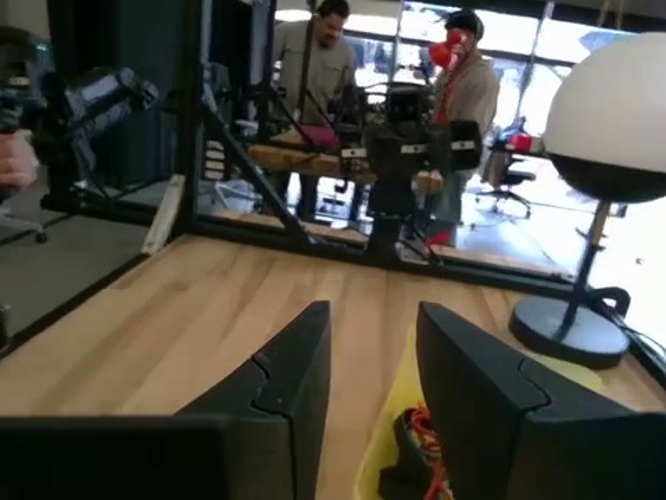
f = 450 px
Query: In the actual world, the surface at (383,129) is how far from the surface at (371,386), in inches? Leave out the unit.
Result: 12.2
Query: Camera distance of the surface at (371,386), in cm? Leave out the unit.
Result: 48.1
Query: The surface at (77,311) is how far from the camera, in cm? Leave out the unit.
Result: 53.7
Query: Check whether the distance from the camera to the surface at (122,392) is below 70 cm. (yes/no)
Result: Yes.
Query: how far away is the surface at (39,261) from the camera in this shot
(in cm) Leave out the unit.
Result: 231.9
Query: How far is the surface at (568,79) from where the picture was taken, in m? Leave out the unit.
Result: 0.537
